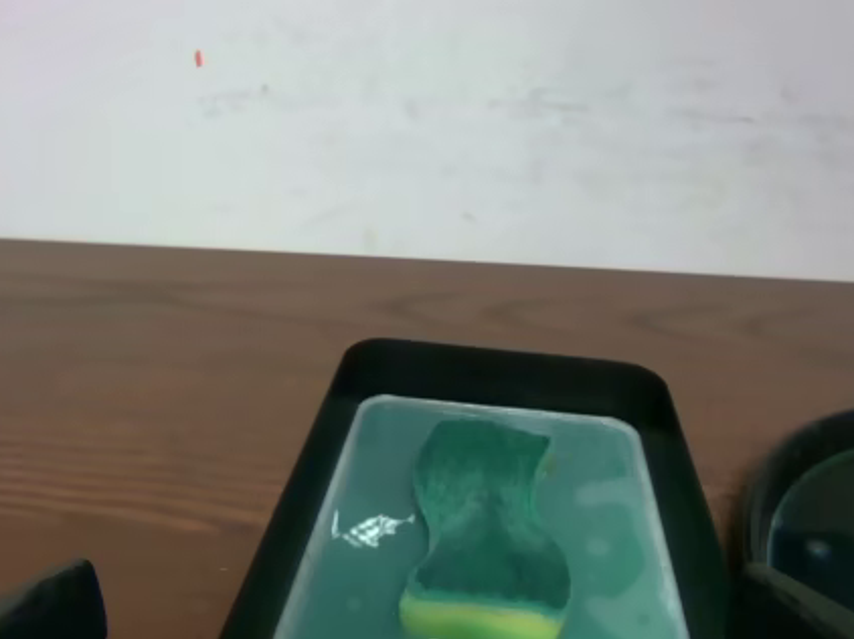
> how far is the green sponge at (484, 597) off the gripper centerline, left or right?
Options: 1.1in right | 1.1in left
1.1in right
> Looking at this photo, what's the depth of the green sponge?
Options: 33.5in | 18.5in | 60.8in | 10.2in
10.2in
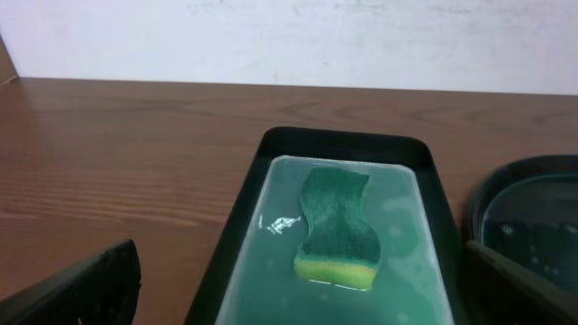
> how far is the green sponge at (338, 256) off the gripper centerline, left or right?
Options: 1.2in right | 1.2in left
1.2in right
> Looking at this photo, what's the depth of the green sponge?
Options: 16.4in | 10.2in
10.2in
